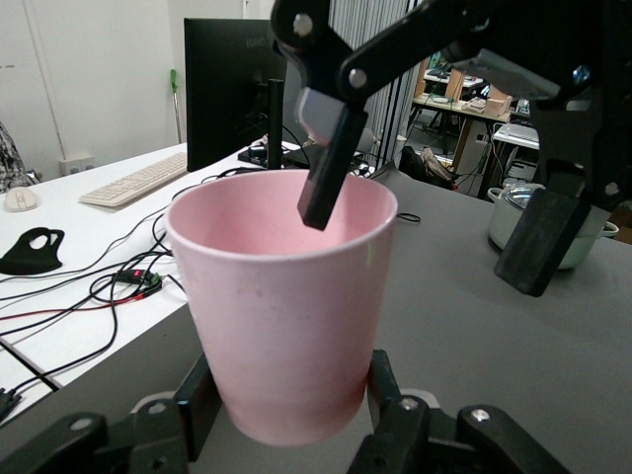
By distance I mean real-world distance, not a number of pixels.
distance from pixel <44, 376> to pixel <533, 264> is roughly 66.3 cm
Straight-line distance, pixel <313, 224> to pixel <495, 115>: 263.9 cm.
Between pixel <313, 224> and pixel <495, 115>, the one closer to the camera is pixel <313, 224>.
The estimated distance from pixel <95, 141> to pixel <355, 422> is 229.9 cm.
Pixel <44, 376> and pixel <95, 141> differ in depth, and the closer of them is pixel <44, 376>.
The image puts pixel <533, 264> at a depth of 17.2 cm.
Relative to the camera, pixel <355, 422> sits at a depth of 54.4 cm.
